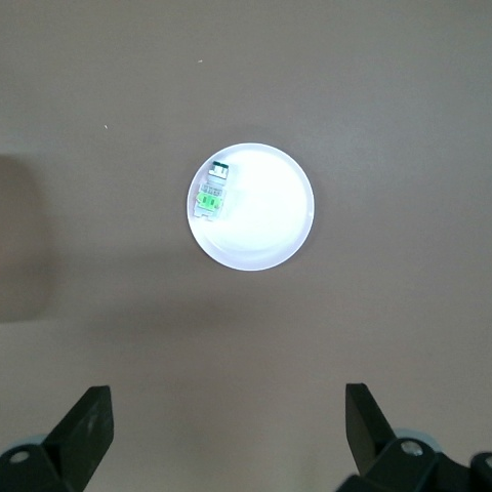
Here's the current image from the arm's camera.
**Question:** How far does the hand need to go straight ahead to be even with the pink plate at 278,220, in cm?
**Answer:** 43.5 centimetres.

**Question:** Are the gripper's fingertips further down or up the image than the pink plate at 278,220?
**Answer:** Down.

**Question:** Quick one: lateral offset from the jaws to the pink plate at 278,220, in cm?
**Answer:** Right 4.9 centimetres.

